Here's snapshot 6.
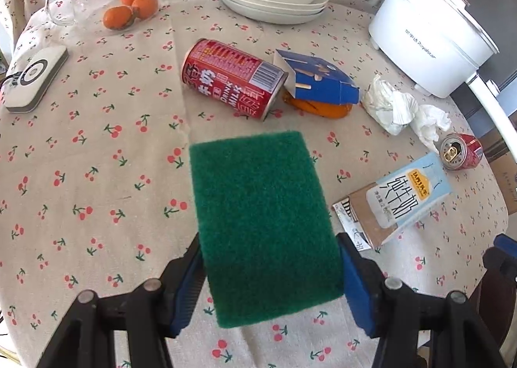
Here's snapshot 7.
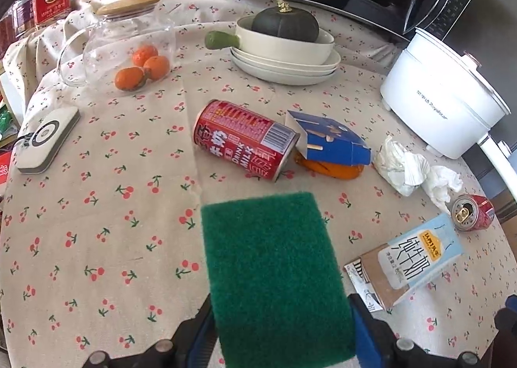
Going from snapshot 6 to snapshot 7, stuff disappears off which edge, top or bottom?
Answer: bottom
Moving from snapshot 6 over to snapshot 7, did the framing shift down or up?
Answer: up
